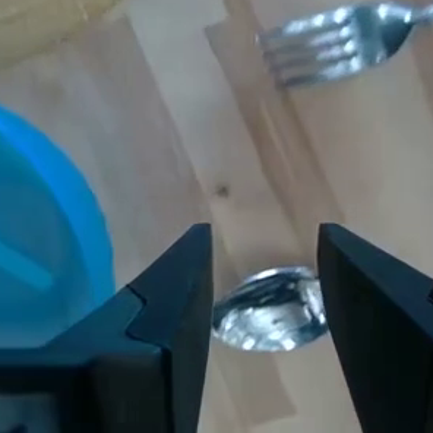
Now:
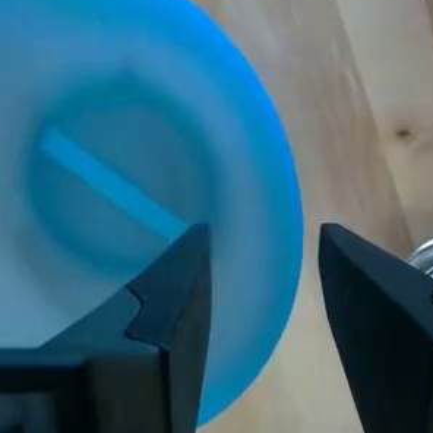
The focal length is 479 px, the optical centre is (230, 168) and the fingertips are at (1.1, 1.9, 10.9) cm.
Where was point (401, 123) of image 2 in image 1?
[220, 182]
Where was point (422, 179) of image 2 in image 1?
[240, 227]
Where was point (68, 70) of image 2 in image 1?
out of view
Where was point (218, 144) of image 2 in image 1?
[69, 208]
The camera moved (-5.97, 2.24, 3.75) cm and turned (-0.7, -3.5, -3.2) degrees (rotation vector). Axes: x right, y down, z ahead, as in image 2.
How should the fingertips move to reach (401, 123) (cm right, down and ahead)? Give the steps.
Match in image 1: (220, 182)
Lens distortion: small
Corrected for the turn = (220, 182) rotated by (0.7, 3.5, 3.2) degrees = (249, 176)
Shift in x = 249 - 401 = -152 px
Pixels from centre = 249 - 230 = 19 px
Depth = (focal length * move right - pixels from centre * move ahead) / shift = (479 * (-5.97) - 19 * 3.75) / (-152) = (-2859.63 - 71.25) / (-152) = -2930.88 / (-152) = 19.3 cm
Right of the camera = (x - centre x) * depth / focal length = (401 - 230) * 19.3 / 479 = 6.9 cm
Down from the camera = (y - centre y) * depth / focal length = (123 - 168) * 19.3 / 479 = -1.8 cm
Offset = (right, down, depth) - fingertips = (6.9, -1.8, 19.3) - (1.1, 1.9, 10.9) = (5.8, -3.7, 8.4) cm
Between the fingers? no
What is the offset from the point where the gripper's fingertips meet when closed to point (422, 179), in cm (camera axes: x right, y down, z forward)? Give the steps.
Match in image 1: (240, 227)
Lens distortion: small
Corrected for the turn = (240, 227) rotated by (0.7, 3.5, 3.2) degrees = (266, 223)
Shift in x = 266 - 422 = -156 px
Pixels from centre = 266 - 230 = 36 px
Depth = (focal length * move right - pixels from centre * move ahead) / shift = (479 * (-5.97) - 36 * 3.75) / (-156) = (-2859.63 - 135) / (-156) = -2994.63 / (-156) = 19.2 cm
Right of the camera = (x - centre x) * depth / focal length = (422 - 230) * 19.2 / 479 = 7.7 cm
Down from the camera = (y - centre y) * depth / focal length = (179 - 168) * 19.2 / 479 = 0.4 cm
Offset = (right, down, depth) - fingertips = (7.7, 0.4, 19.2) - (1.1, 1.9, 10.9) = (6.6, -1.5, 8.3) cm
Between the fingers? no
